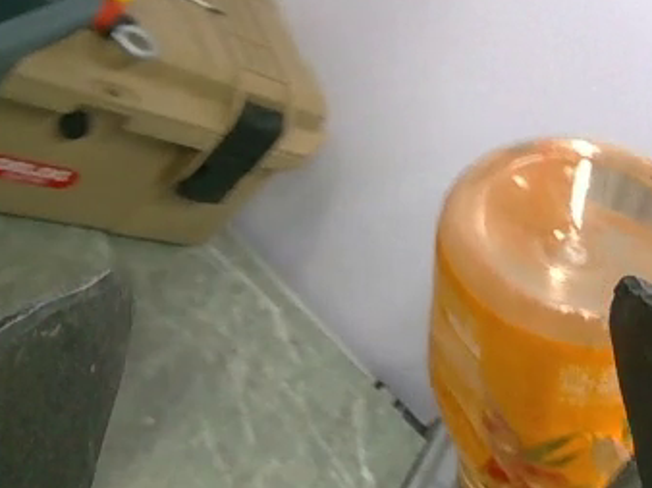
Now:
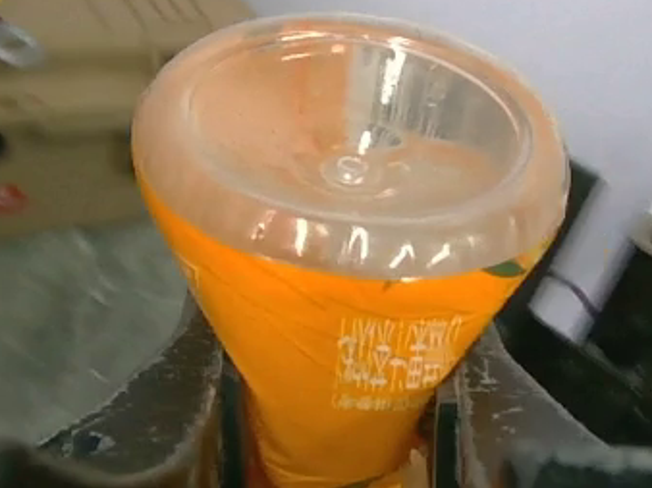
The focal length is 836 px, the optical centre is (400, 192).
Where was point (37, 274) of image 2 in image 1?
[59, 258]
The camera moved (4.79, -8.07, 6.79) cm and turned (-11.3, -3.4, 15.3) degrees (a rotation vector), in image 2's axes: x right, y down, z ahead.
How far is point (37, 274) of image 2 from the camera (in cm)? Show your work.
In image 1: (59, 258)
Lens distortion: small
With the camera's turn undone = (59, 258) rotated by (11.3, 3.4, -15.3) degrees = (124, 174)
Disparity in y = 174 - 274 = -100 px
Pixels from centre = 174 - 192 = -18 px
Depth = (focal length * move down - pixels from centre * move ahead) / disparity = (836 * (-8.07) - (-18) * 6.79) / (-100) = (-6746.52 - (-122.22)) / (-100) = -6624.3 / (-100) = 66.2 cm
